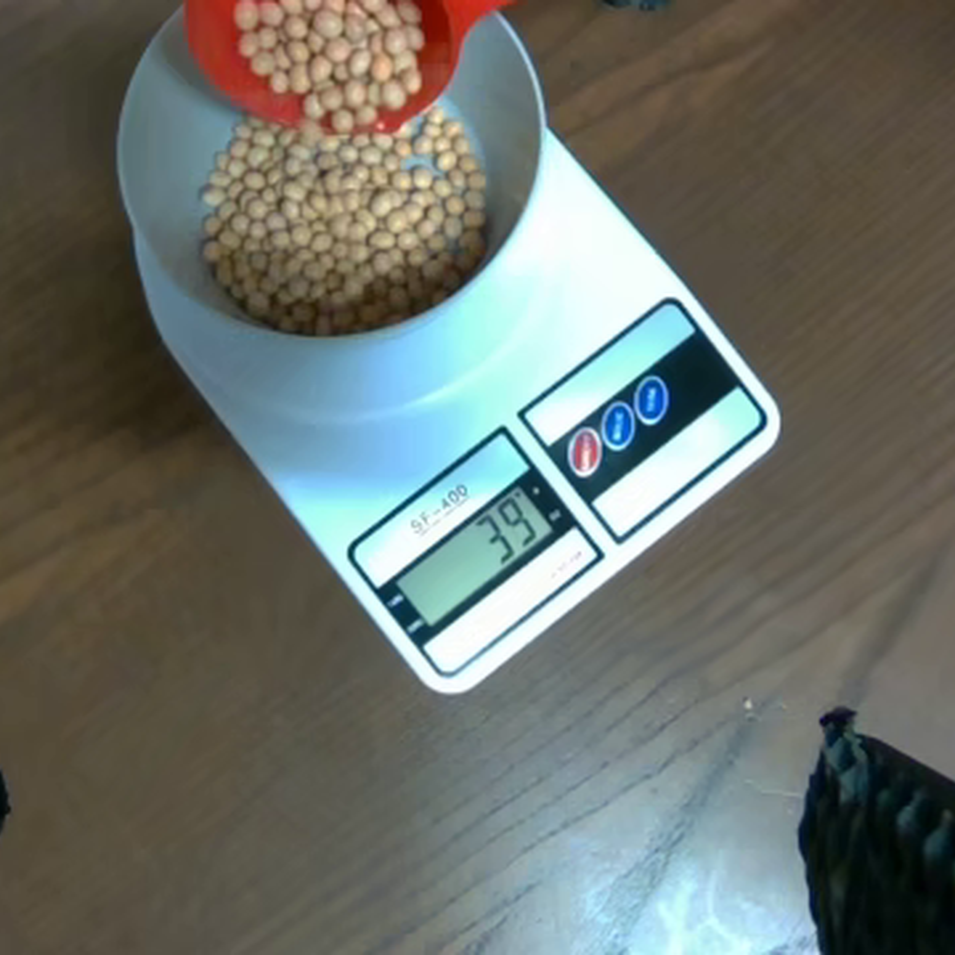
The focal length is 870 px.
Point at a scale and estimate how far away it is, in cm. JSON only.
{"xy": [486, 441], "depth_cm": 28.7}
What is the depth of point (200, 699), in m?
0.299
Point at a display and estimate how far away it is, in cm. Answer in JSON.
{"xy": [510, 529], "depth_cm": 28.6}
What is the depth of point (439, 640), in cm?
28.3
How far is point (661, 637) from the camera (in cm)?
29.7
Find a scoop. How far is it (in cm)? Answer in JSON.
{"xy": [216, 51], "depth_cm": 21.2}
